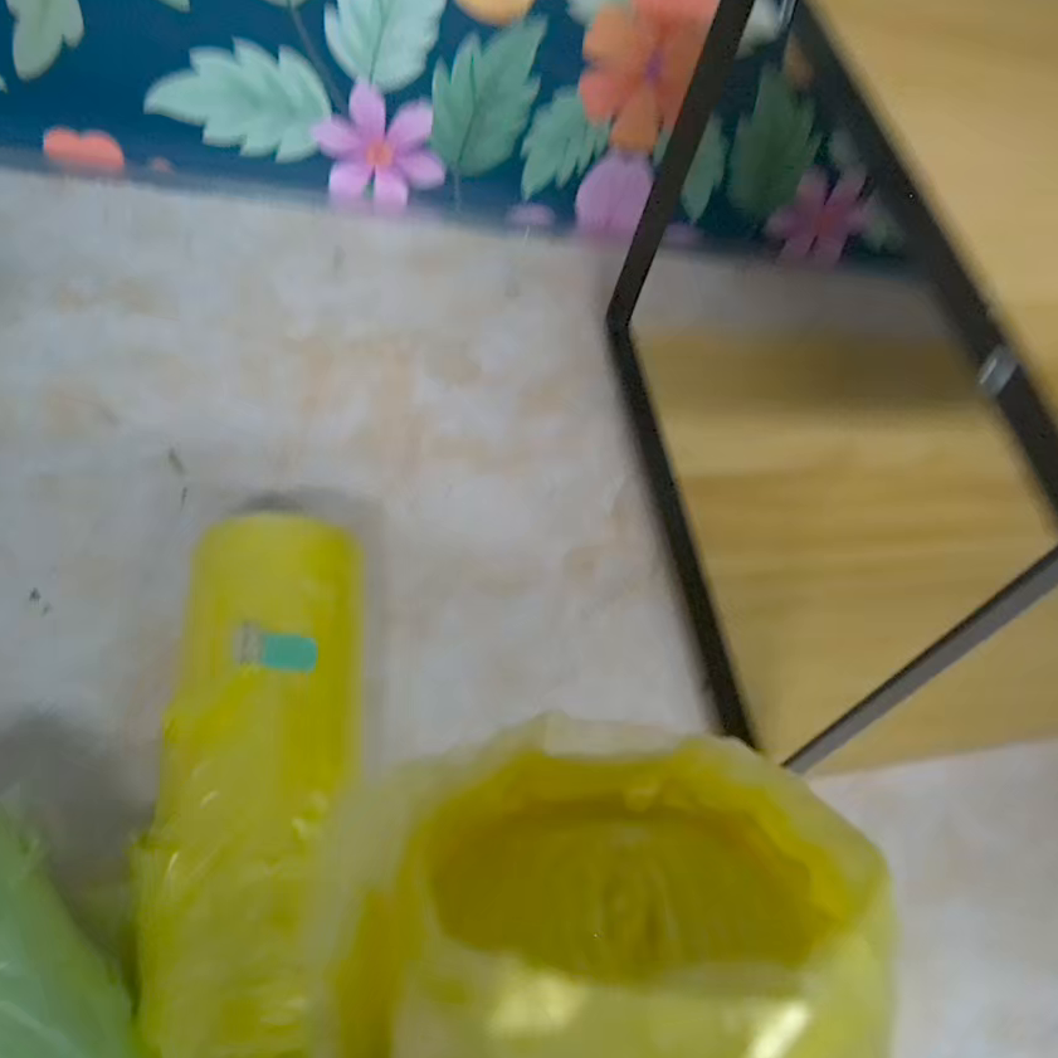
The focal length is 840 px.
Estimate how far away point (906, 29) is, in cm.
25.6
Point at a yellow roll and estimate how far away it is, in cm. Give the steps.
Pixel: (264, 713)
Endpoints: (162, 779), (329, 809)
Size in pixels = √((329 − 162)² + (809 − 779)²) = 170 px
True size ≈ 4.3 cm
Distance = focal length × true size ÷ size in pixels = 840 × 4.3 ÷ 170 = 21.2 cm
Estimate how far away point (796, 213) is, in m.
0.49
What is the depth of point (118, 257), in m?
0.36
